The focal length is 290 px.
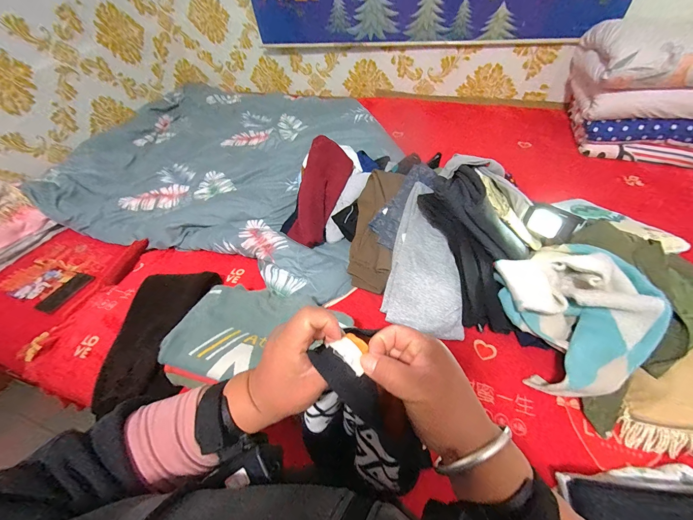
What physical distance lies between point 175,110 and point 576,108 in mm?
2174

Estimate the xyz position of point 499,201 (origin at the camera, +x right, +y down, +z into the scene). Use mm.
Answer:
(412, -158, 792)

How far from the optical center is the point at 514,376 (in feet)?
2.353

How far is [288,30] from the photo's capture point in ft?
5.603

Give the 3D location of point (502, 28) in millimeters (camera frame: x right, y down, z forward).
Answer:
(746, -1109, 1405)

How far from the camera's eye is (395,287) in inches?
31.32

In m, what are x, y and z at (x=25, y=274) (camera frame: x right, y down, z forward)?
(-1.152, 0.054, 1.051)

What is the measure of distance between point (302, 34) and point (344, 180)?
1.248 meters

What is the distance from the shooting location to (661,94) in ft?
3.443

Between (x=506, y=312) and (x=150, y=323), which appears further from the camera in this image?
(x=150, y=323)

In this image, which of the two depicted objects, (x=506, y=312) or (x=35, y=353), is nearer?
(x=506, y=312)

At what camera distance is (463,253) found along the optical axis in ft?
2.465

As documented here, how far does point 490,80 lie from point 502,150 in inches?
19.02

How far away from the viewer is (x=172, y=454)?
25.5cm

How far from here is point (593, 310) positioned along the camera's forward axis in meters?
0.686

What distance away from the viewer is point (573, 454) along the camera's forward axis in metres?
0.613

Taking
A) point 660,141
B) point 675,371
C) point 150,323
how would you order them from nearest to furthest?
point 675,371, point 150,323, point 660,141

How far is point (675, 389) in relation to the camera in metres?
0.597

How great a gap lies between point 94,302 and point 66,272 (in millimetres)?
224

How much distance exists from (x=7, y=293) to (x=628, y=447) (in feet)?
5.978

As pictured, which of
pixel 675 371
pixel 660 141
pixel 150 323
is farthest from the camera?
pixel 660 141

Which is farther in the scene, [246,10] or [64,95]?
[246,10]

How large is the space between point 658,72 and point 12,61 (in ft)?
8.274
